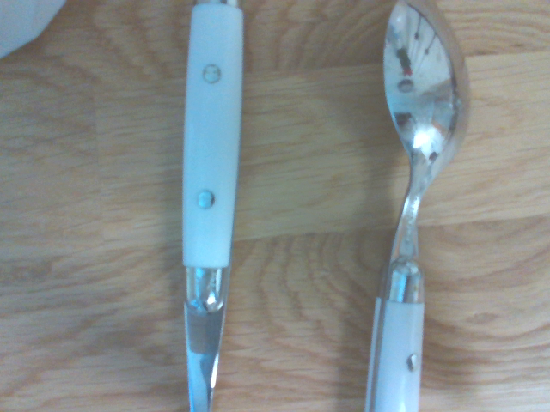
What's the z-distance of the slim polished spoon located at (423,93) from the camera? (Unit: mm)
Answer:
145 mm.
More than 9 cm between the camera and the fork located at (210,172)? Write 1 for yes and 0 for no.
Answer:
1
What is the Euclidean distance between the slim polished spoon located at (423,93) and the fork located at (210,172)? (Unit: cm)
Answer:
Straight line: 6.3 cm.
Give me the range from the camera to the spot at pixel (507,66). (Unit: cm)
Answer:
16.3 cm from the camera.
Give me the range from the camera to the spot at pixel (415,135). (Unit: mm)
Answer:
Its depth is about 146 mm.
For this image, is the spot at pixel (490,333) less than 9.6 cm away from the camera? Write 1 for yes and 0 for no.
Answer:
0
